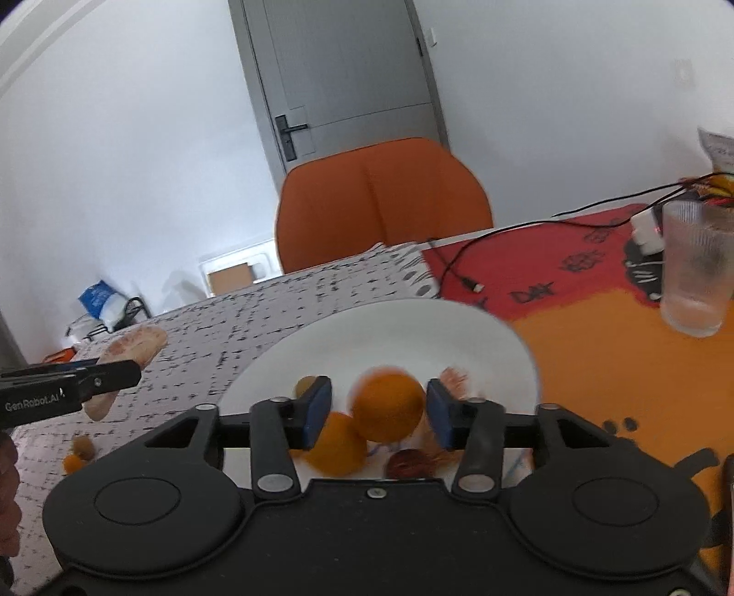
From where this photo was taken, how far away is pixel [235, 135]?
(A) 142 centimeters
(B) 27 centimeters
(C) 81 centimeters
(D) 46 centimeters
A
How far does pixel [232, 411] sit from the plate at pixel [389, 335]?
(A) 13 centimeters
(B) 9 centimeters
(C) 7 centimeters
A
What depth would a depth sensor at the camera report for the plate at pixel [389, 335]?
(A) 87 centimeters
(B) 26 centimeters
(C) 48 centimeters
B
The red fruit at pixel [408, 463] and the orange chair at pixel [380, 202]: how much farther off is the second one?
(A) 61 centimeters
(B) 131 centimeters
A
